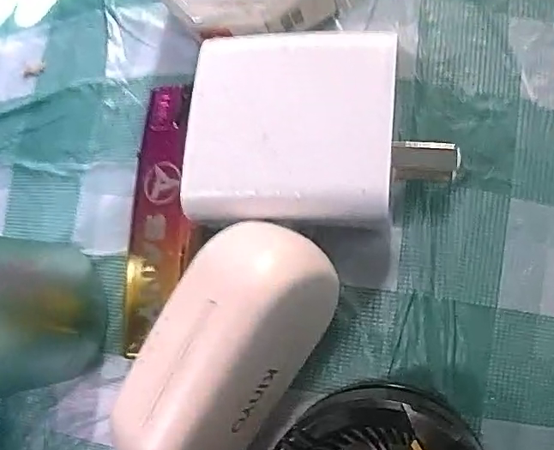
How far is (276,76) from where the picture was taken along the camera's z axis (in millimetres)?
126

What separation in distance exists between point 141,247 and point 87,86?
0.223 feet

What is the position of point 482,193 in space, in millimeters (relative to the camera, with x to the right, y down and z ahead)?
(54, -10, 135)

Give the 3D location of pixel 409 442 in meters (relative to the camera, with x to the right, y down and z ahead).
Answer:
(0.028, 0.047, 0.105)

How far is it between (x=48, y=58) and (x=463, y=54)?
146mm

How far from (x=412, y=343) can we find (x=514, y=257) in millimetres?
36

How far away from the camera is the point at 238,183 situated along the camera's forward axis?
12.5 centimetres

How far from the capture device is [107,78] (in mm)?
172

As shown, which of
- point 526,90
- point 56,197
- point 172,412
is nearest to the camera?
point 172,412

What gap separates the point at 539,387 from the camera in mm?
122

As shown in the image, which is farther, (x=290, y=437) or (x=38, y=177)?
(x=38, y=177)

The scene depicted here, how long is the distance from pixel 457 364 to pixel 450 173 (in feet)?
0.17

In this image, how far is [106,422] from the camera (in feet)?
0.51

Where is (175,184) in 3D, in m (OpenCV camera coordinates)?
(-0.029, -0.012, 0.147)

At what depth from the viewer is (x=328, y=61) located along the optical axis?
0.12 metres

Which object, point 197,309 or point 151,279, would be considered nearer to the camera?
point 197,309

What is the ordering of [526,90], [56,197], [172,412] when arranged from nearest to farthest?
[172,412] → [526,90] → [56,197]

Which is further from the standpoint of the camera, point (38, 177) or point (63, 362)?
point (38, 177)

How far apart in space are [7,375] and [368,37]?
120mm

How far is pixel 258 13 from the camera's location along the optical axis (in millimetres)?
139

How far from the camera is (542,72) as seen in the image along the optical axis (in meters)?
0.14

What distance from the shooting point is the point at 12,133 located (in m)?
0.18

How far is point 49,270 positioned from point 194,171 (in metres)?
0.05
